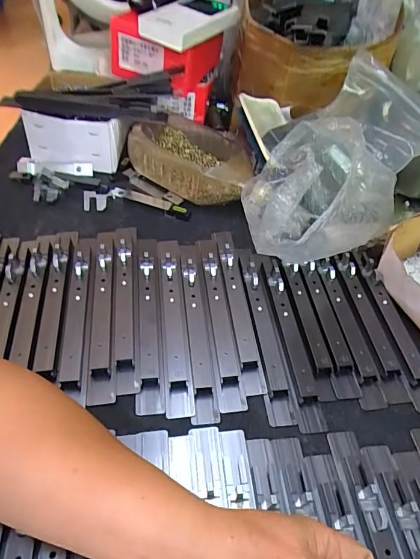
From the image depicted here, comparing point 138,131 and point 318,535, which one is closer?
point 318,535

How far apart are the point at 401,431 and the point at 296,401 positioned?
9.6cm

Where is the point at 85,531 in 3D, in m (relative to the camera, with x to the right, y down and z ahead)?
(-0.072, 0.146, 0.227)

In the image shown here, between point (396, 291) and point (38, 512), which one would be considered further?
point (396, 291)

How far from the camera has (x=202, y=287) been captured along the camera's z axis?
42.4 centimetres

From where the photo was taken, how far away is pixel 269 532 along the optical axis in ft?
0.723

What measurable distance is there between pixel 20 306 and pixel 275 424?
0.267 metres

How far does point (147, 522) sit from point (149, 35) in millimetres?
557

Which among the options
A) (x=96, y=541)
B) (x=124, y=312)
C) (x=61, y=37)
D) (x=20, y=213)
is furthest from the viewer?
(x=61, y=37)

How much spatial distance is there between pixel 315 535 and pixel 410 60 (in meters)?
0.661

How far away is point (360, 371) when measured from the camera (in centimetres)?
37.8

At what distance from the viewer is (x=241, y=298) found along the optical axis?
42.5cm

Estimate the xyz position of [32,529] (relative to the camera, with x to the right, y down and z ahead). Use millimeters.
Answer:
(-107, 151, 236)

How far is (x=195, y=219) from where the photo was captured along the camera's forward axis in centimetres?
51.4

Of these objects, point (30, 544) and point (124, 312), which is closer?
point (30, 544)

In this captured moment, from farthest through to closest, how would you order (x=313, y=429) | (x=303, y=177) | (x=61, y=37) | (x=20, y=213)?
(x=61, y=37), (x=20, y=213), (x=303, y=177), (x=313, y=429)

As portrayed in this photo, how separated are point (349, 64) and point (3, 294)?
496 millimetres

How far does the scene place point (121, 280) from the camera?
0.418 metres

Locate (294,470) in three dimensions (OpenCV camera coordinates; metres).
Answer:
(0.069, 0.156, 0.322)

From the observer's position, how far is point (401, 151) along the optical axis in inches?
20.30

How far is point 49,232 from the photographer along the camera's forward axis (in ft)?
1.569

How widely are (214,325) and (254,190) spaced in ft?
0.572

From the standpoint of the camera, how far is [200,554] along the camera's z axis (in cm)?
21.3
